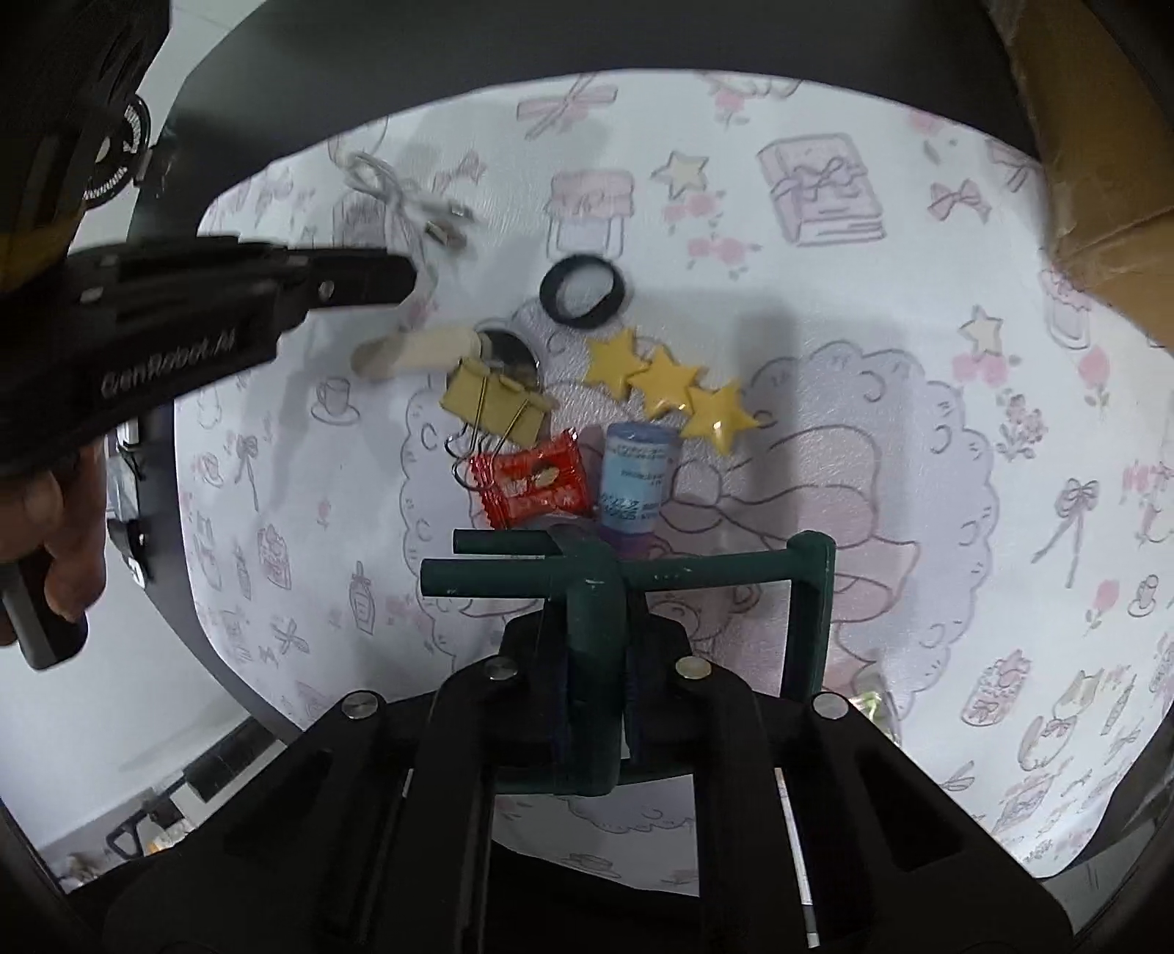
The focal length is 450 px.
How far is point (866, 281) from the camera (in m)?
0.115
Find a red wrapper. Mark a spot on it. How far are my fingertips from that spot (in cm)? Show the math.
Where the fingertips would meet: pixel (588, 603), depth ~ 12.9 cm
Red wrapper: pixel (536, 481), depth ~ 14.4 cm
Forward = object depth - fingertip depth = 14.4 - 12.9 = 1.5 cm
Right of the fingertips ~ -1.7 cm
Down from the fingertips ~ -3.5 cm
Distance = sqrt(forward**2 + right**2 + down**2) = sqrt(1.5**2 + (-1.7)**2 + (-3.5)**2) = 4.2 cm
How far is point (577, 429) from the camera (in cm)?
15.0
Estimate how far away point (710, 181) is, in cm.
12.4
